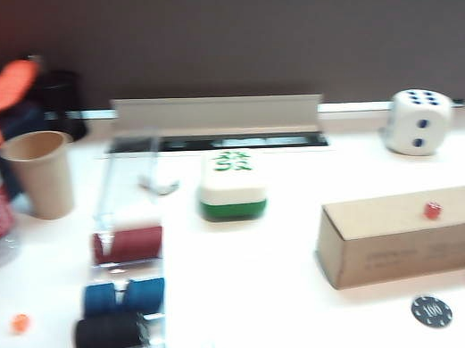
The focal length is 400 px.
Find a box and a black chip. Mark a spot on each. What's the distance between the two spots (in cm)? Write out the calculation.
Box: at (375, 240), depth ≈ 39.5 cm
Black chip: at (431, 311), depth ≈ 39.9 cm
Difference across the image ≈ 9.0 cm
Depth difference = 39.9 − 39.5 = 0.4 cm
Total distance = √(difference across the image² + depth difference²) = √(9.0² + 0.4²) = 9.0 cm
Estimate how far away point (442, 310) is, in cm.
40.0
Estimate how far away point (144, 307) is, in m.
0.37
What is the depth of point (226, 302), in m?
0.41
